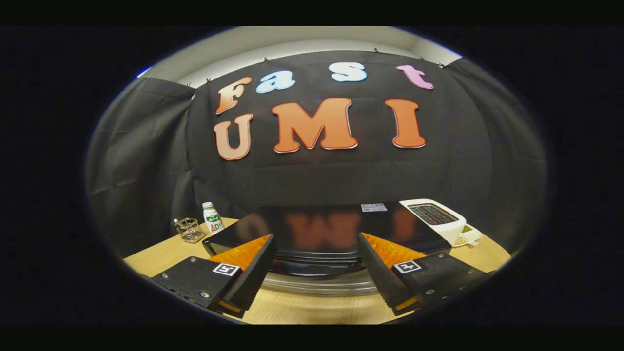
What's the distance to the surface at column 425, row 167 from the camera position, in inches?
28.2 inches
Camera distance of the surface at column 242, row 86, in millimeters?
797 millimeters
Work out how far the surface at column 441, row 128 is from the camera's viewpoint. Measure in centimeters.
65.1 centimeters
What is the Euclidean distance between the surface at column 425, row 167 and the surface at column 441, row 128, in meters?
0.295 meters
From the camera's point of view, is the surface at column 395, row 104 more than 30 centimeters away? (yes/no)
yes
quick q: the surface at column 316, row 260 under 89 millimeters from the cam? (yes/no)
no
